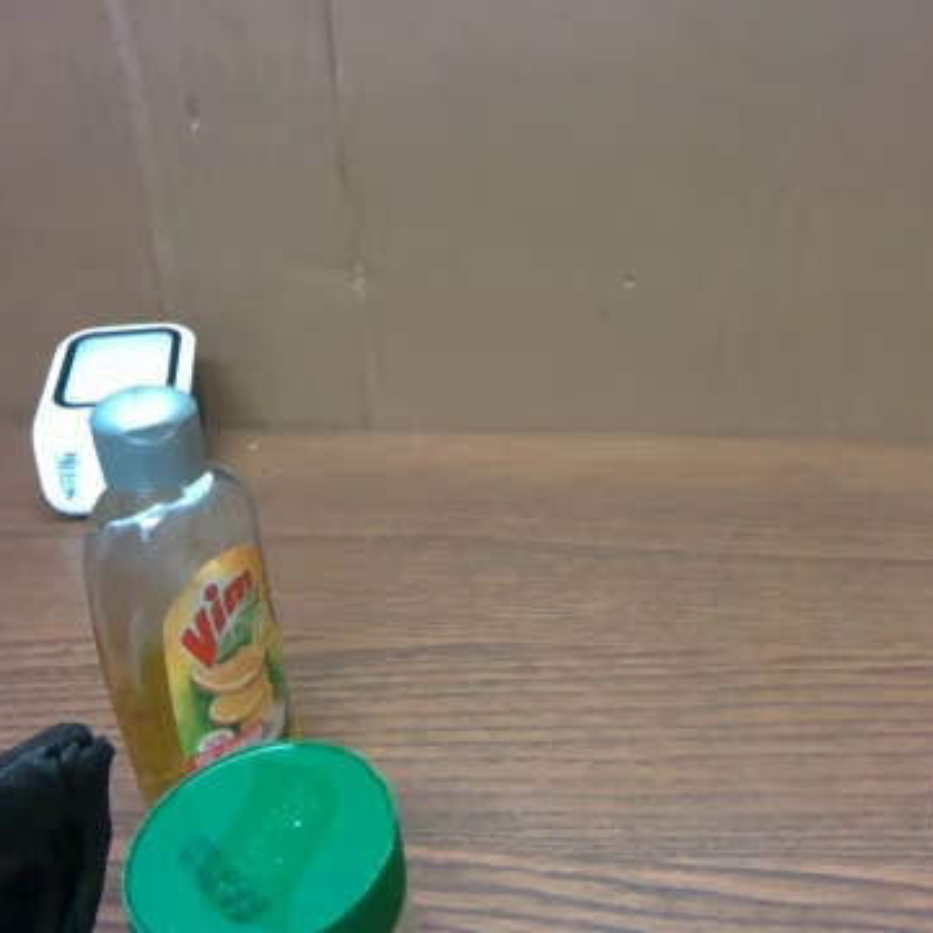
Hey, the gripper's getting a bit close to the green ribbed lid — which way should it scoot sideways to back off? Right.
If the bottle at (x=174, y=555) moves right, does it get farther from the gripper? No.
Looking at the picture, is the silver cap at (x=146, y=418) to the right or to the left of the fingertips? Left.
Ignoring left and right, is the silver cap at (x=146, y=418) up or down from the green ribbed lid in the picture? Up.
